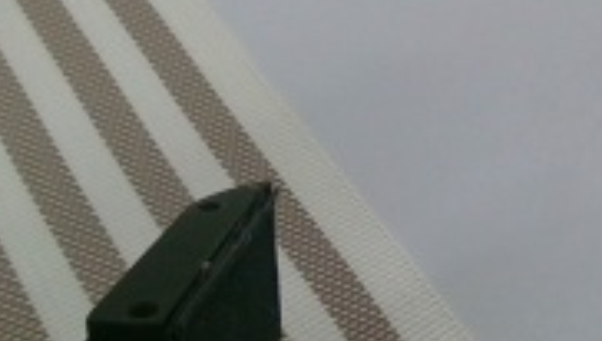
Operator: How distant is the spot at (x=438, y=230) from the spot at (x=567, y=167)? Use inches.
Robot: 1.8 in
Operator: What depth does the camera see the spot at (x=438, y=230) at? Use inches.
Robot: 7.4 in
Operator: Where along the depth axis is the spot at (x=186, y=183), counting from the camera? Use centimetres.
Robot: 20.1 cm
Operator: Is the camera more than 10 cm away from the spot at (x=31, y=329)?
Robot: yes
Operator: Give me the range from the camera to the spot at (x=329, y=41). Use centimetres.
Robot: 23.0 cm
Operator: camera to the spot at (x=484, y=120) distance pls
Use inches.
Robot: 8.2 in
